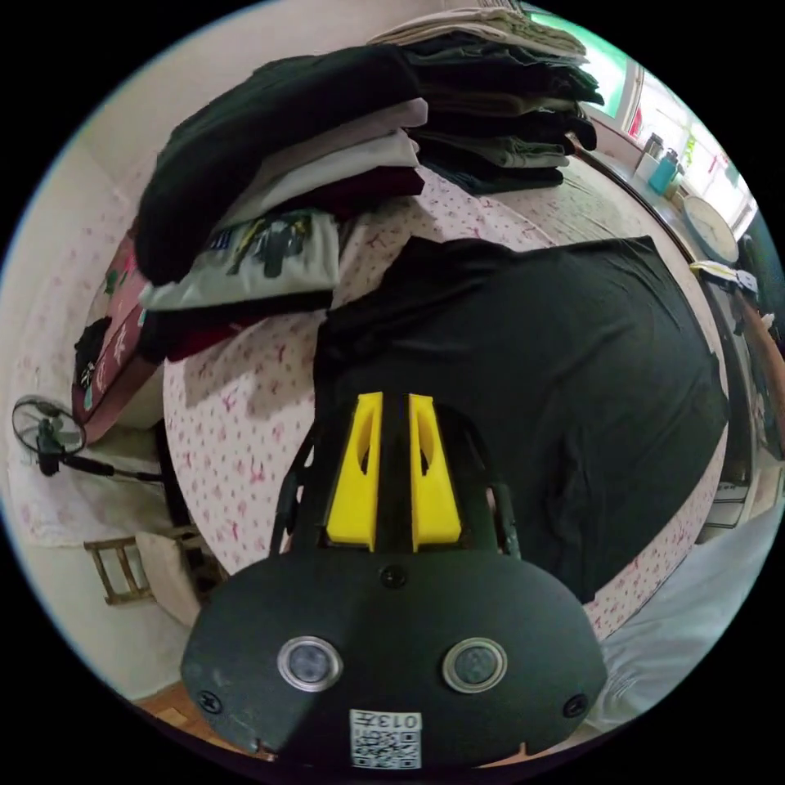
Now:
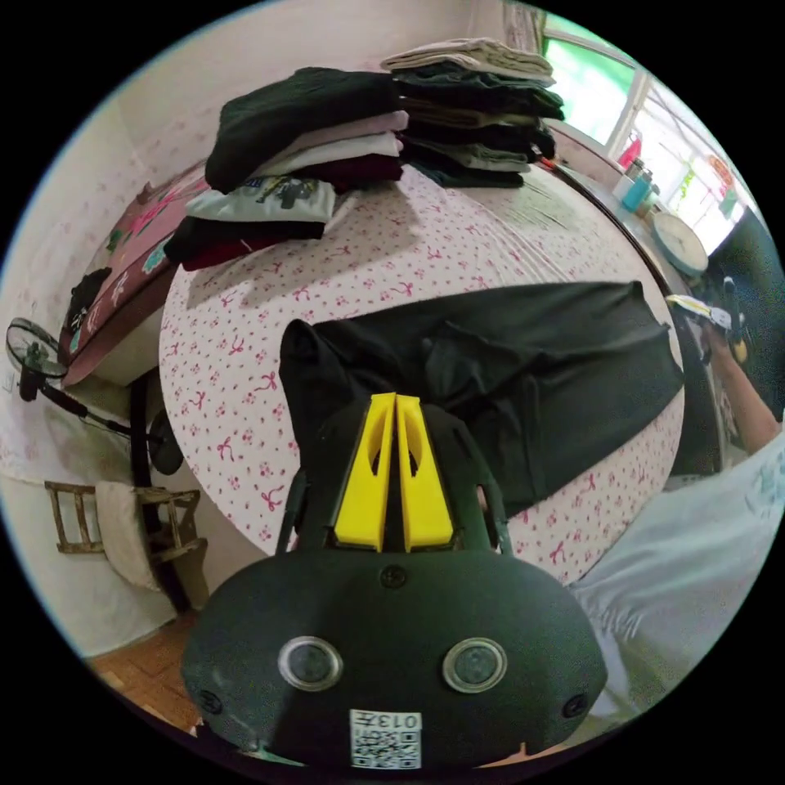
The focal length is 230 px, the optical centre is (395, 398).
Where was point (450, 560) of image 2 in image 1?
on the gripper
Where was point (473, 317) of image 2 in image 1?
[545, 420]
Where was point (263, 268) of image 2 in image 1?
[264, 354]
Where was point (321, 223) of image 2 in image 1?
[326, 291]
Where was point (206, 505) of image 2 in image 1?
hidden
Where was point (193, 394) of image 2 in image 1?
[223, 520]
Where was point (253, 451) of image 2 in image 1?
hidden
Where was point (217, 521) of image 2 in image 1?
hidden
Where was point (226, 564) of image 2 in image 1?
hidden
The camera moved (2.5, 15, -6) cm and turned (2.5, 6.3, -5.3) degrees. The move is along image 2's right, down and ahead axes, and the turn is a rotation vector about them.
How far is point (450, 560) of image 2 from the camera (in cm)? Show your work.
In image 1: it moves with the camera, so can't triangulate
Depth: about 4.9 cm
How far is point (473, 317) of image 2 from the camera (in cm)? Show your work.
In image 1: (545, 420)
Lens distortion: too large to triangulate
Depth: about 27.8 cm
